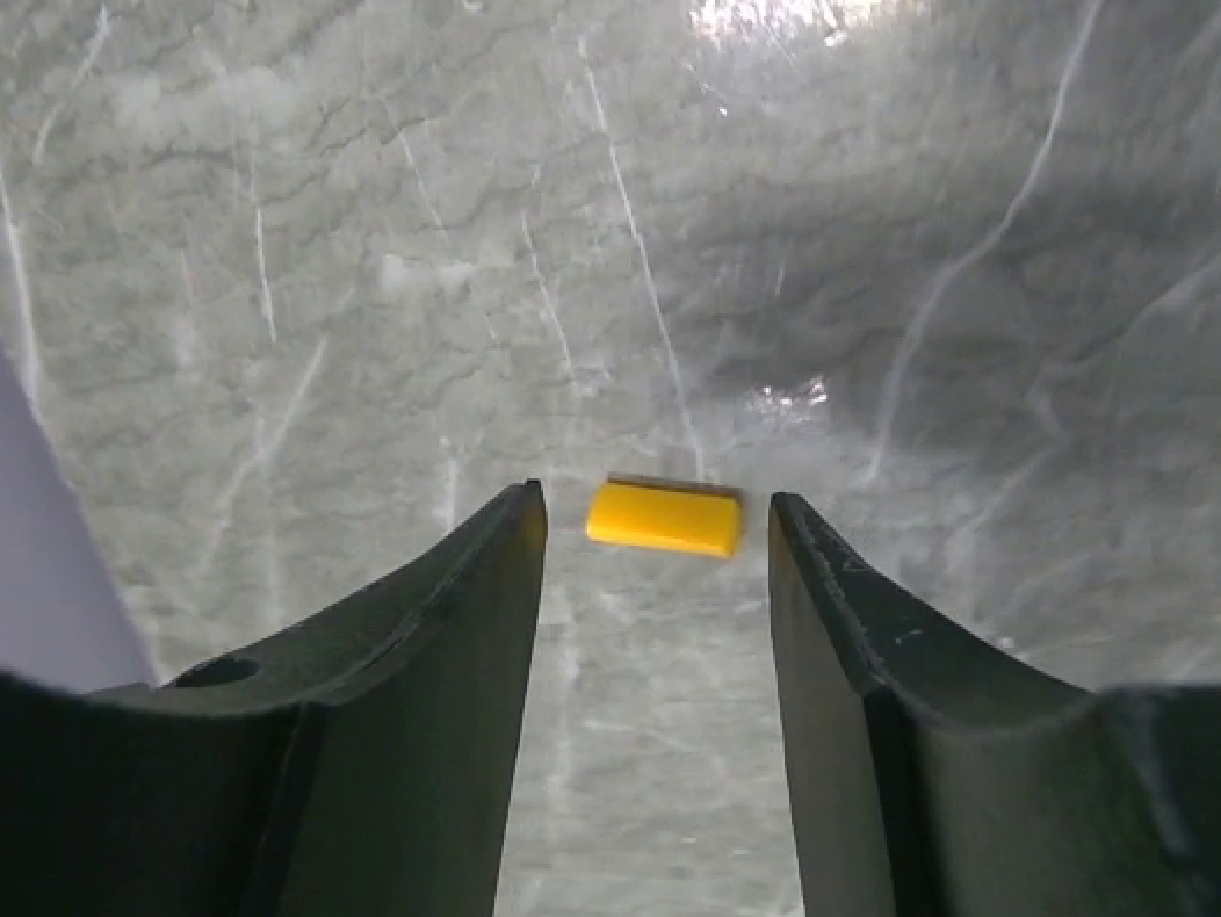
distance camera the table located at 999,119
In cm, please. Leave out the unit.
14.7
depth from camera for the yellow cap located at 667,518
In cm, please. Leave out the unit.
18.6
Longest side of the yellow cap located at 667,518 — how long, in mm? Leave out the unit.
33
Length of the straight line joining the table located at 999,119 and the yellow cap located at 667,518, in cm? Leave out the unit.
9.7
